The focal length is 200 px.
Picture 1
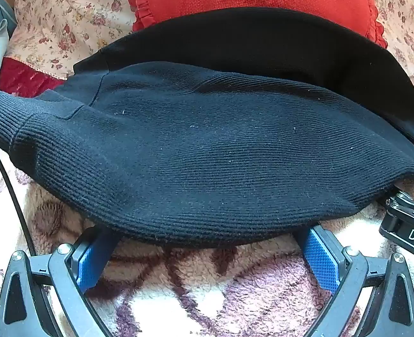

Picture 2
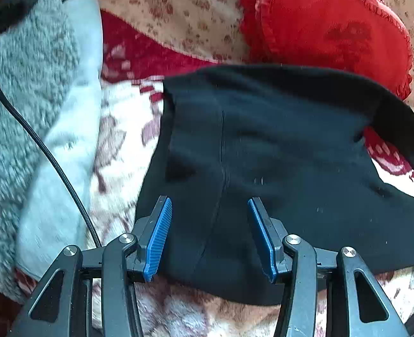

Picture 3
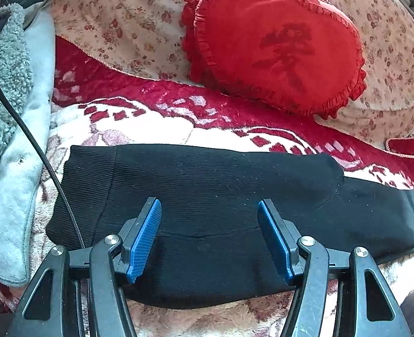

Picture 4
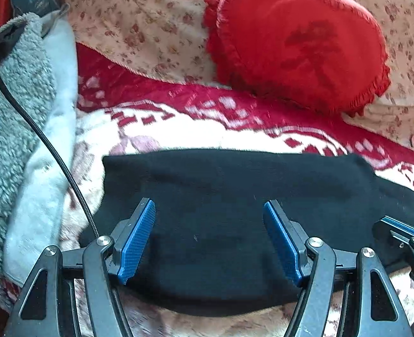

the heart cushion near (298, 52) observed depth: 27.1 centimetres
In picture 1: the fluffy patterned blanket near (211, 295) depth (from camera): 8.0 centimetres
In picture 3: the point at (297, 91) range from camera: 33.5 centimetres
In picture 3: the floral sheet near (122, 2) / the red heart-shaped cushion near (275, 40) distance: 39.4 centimetres
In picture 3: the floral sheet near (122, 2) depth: 32.7 centimetres
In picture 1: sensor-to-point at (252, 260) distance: 9.1 centimetres
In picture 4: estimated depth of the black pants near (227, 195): 16.3 centimetres
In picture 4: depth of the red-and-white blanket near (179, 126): 25.2 centimetres
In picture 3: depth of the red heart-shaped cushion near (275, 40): 27.6 centimetres
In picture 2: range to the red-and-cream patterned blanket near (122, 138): 20.1 centimetres
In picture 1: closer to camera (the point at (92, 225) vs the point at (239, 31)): the point at (92, 225)
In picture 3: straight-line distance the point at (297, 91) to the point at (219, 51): 17.0 centimetres
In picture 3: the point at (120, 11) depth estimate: 33.7 centimetres
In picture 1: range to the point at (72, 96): 15.0 centimetres
